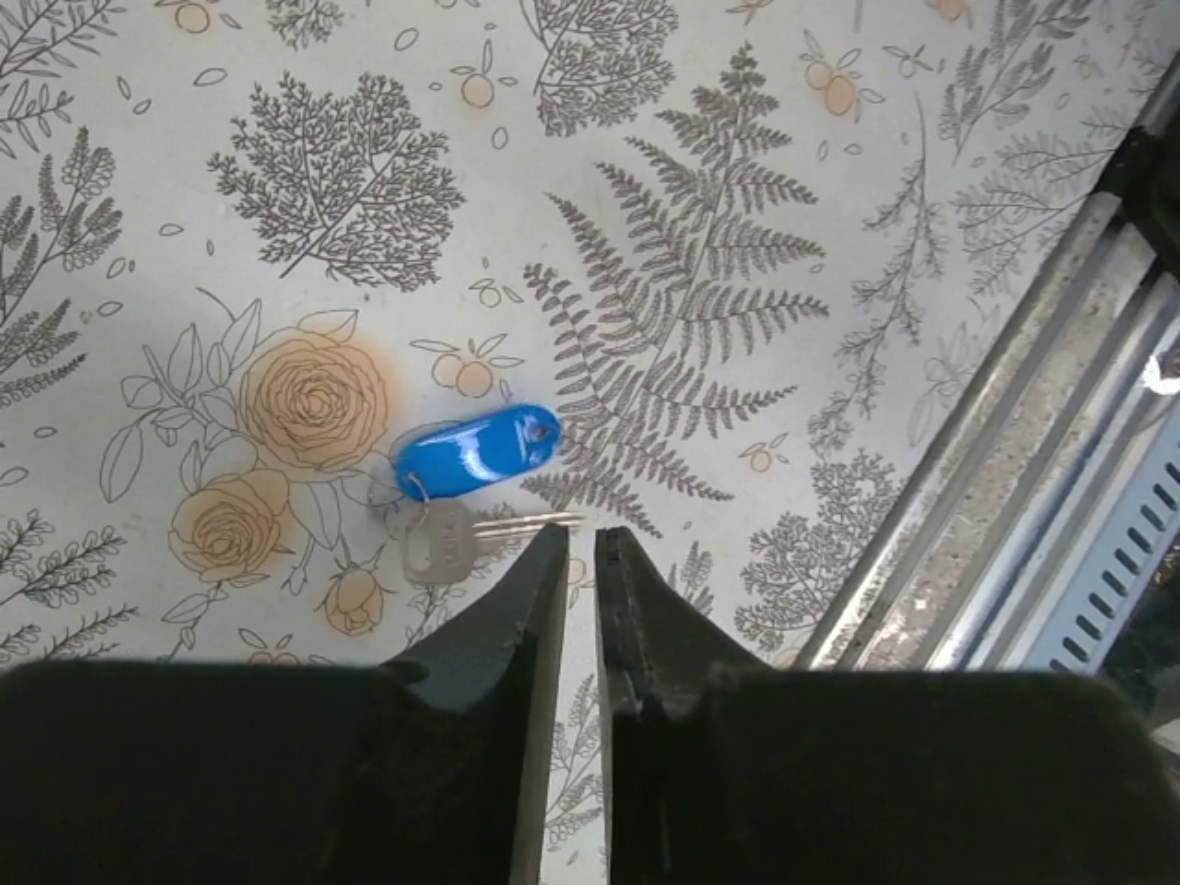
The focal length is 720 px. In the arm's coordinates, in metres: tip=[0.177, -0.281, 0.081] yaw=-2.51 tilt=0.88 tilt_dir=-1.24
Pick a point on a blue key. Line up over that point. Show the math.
Blue key: at (461, 460)
Going straight down, the gripper lands at: (500, 502)
Offset right in the image ≈ -0.013 m
Offset up in the image ≈ 0.014 m
Image right, in the arm's axes = (cos(yaw), sin(yaw)) = (cos(-2.51), sin(-2.51)) = (-0.807, -0.590)
Image up, in the arm's axes = (-sin(yaw), cos(yaw)) = (0.590, -0.807)
Move = offset right × image right + offset up × image up = -0.013 × (-0.807, -0.590) + 0.014 × (0.590, -0.807) = (0.019, -0.004) m
New position = tip + move = (0.177, -0.281) + (0.019, -0.004) = (0.196, -0.285) m
Length of the move = √(0.019² + (-0.004)²) = 0.019 m
Lined up before the move (within 0.02 m)? 0.019 < 0.02, so yes
